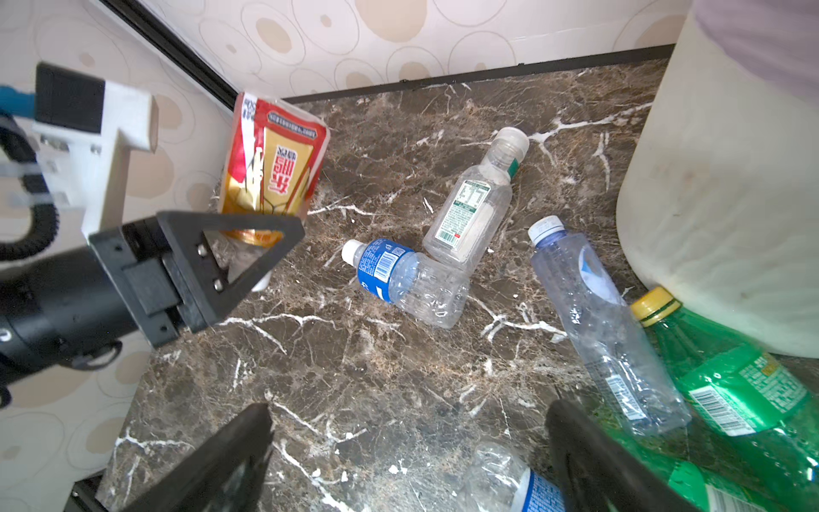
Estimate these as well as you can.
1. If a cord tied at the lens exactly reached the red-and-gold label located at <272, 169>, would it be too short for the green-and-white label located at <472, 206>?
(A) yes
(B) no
A
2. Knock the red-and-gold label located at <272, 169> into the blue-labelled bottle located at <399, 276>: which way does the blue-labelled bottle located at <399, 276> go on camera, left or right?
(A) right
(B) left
A
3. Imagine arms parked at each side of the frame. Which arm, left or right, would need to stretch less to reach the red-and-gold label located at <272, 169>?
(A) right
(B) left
B
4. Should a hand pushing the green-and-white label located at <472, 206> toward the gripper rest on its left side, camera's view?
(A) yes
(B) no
B
